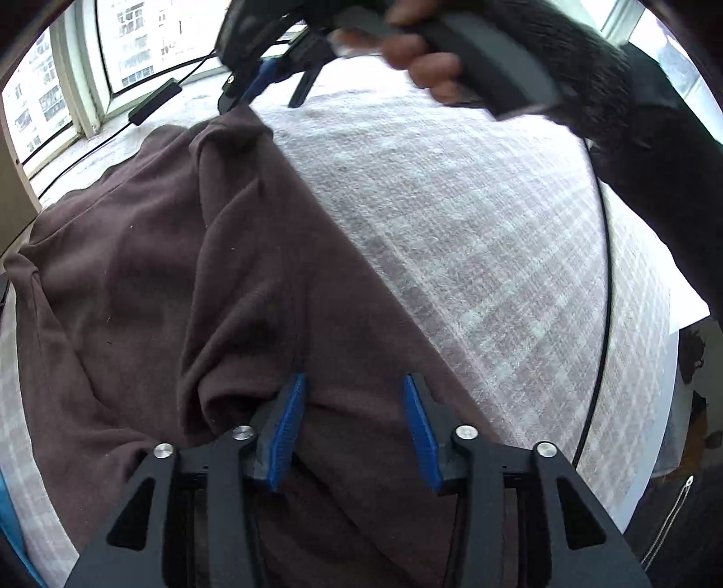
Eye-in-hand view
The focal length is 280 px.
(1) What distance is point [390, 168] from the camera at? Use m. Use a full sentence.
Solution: Measured from the camera, point [390, 168] is 0.227 m away.
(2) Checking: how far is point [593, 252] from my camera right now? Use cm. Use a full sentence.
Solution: In camera coordinates, point [593, 252] has a depth of 26.2 cm.
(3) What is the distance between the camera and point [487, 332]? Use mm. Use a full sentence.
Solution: The depth of point [487, 332] is 188 mm.
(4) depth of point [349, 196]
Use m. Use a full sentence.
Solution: The depth of point [349, 196] is 0.205 m.
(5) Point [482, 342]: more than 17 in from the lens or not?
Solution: nope
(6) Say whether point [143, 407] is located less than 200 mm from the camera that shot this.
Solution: yep
